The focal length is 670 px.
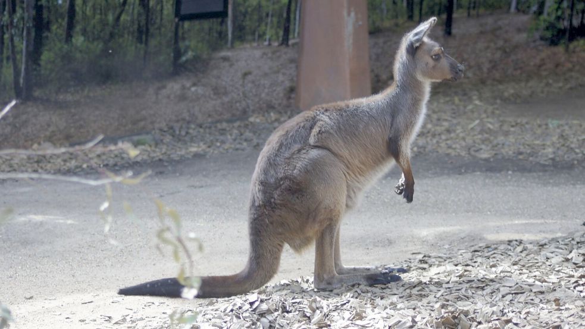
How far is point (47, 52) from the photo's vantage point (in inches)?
483

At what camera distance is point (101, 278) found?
5602mm

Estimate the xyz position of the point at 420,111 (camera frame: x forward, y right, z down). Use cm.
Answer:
(536, 103, -43)

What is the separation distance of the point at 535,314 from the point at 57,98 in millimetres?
10320

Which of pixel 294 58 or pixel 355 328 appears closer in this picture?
pixel 355 328

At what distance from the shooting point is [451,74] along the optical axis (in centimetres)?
542

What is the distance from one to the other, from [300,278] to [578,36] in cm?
1363

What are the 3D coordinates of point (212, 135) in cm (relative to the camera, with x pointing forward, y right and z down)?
(1205, -145, -52)

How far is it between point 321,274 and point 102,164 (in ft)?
21.4

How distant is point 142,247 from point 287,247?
1.41 meters

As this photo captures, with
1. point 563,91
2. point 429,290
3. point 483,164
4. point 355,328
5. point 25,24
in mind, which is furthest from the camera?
point 563,91

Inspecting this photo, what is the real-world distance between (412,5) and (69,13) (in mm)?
8197

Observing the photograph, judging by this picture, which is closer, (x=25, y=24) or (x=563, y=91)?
(x=25, y=24)

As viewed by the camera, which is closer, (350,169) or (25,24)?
(350,169)

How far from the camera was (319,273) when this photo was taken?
187 inches

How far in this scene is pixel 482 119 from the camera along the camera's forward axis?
12.4 meters

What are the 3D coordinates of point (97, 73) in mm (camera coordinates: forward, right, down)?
(12617, -3691, -1722)

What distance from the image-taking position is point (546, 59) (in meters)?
15.8

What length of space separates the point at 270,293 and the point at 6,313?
3.05 meters

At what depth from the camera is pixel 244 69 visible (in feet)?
45.6

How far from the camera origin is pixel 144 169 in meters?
10.3

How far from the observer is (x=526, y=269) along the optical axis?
4.77m

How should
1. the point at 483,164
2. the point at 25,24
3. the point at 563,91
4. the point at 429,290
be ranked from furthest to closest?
1. the point at 563,91
2. the point at 25,24
3. the point at 483,164
4. the point at 429,290
